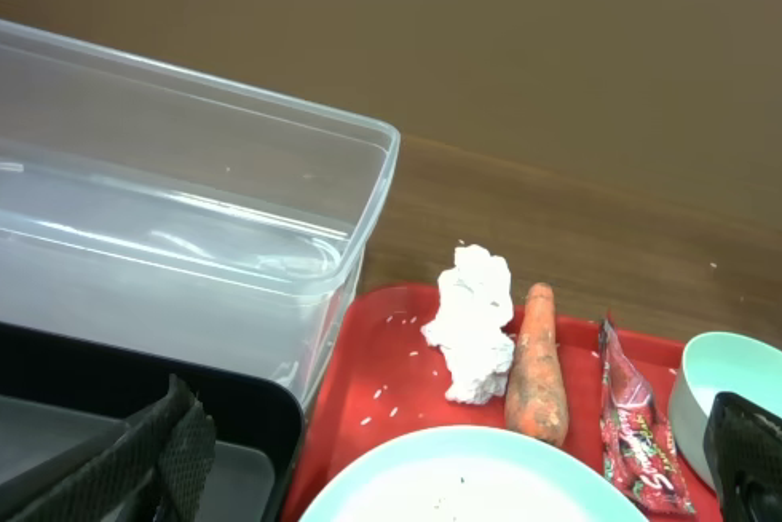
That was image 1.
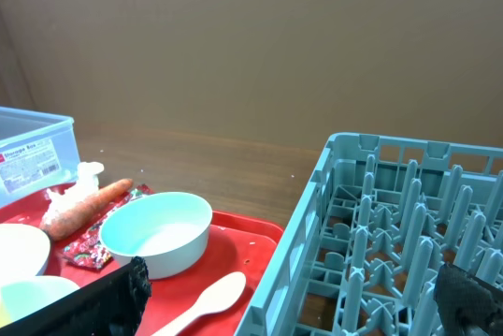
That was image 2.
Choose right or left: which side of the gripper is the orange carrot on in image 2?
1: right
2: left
2: left

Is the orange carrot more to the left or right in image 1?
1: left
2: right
2: right

